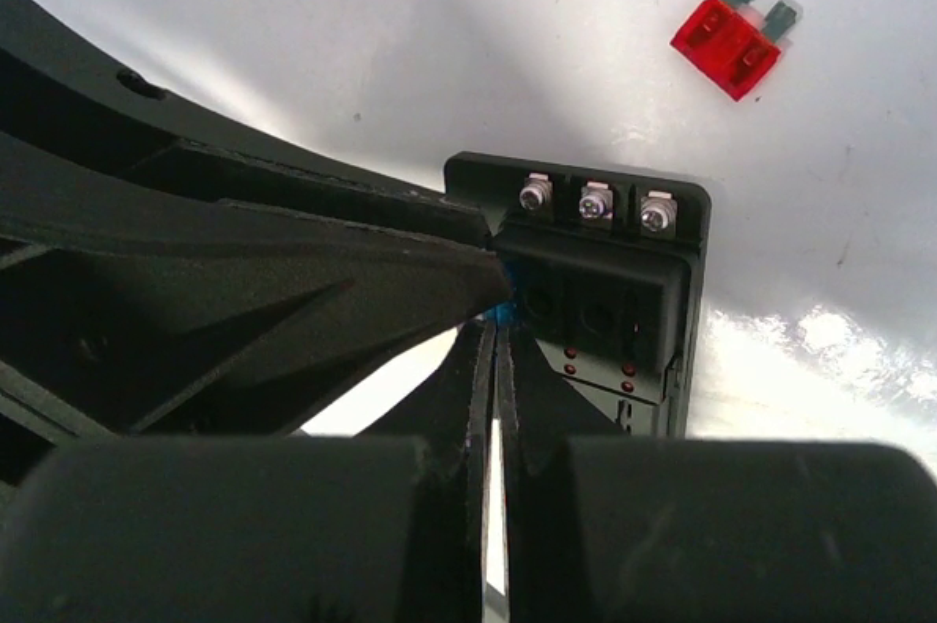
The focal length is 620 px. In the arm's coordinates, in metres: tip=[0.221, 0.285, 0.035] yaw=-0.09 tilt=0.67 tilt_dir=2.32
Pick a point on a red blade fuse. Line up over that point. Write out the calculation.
Red blade fuse: pixel (729, 49)
Going straight down, the gripper lands at: (541, 283)
Offset right in the picture ~ 0.042 m
Offset up in the picture ~ 0.065 m
Picture right, in the arm's axes = (cos(yaw), sin(yaw)) = (cos(-0.09), sin(-0.09)) = (0.996, -0.090)
Picture up, in the arm's axes = (-sin(yaw), cos(yaw)) = (0.090, 0.996)
Move = offset right * picture right + offset up * picture up = 0.042 * (0.996, -0.090) + 0.065 * (0.090, 0.996) = (0.048, 0.061) m
Target = tip + move = (0.221, 0.285) + (0.048, 0.061) = (0.269, 0.346) m
Distance to move = sqrt(0.048**2 + 0.061**2) = 0.078 m
Already lined up (within 0.02 m)? 0.078 >= 0.02, so no
